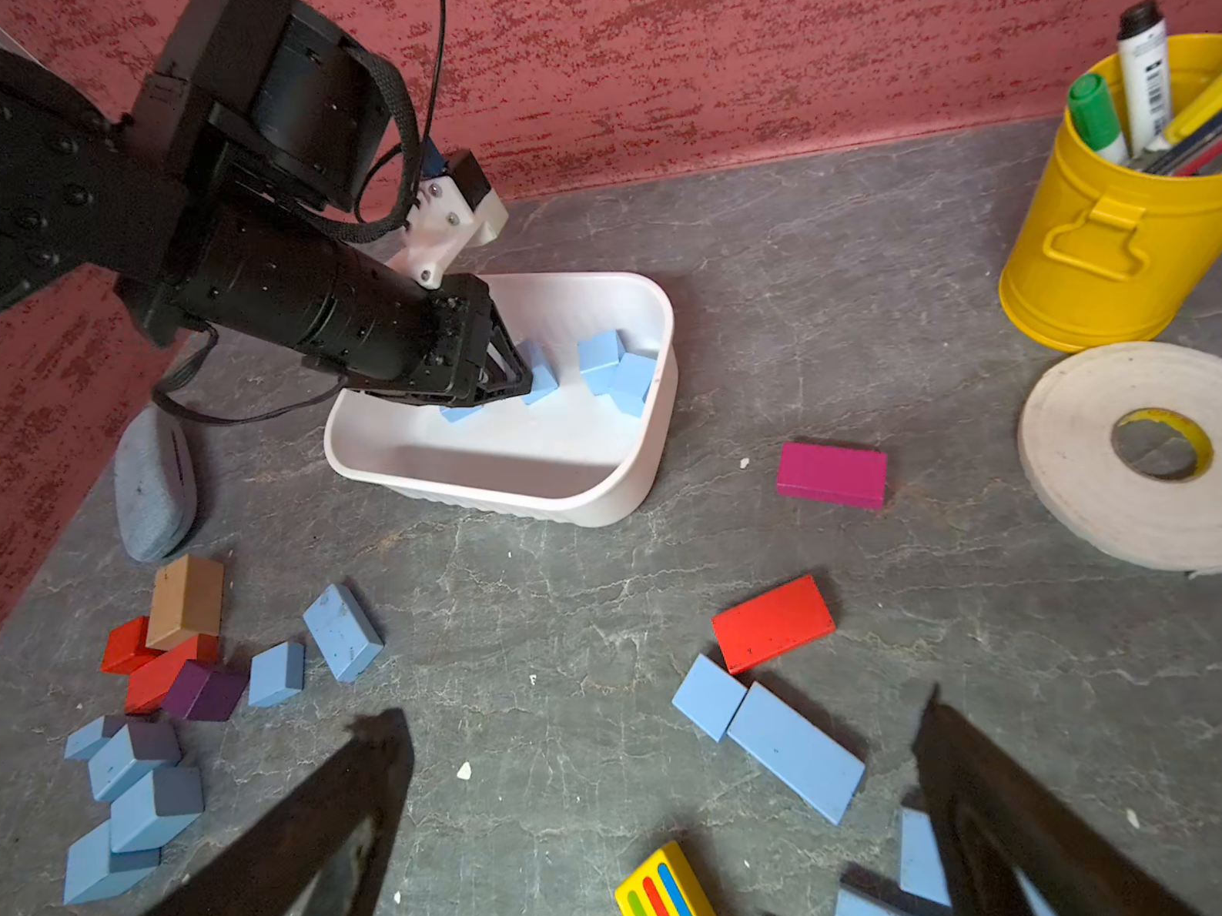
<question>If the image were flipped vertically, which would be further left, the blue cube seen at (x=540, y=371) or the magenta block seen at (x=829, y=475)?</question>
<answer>The blue cube</answer>
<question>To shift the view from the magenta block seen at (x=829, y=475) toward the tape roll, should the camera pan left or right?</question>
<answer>Right</answer>
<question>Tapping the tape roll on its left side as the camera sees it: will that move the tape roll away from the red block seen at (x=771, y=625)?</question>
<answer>Yes</answer>
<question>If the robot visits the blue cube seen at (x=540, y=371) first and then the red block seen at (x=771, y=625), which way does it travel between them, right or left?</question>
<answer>Right</answer>
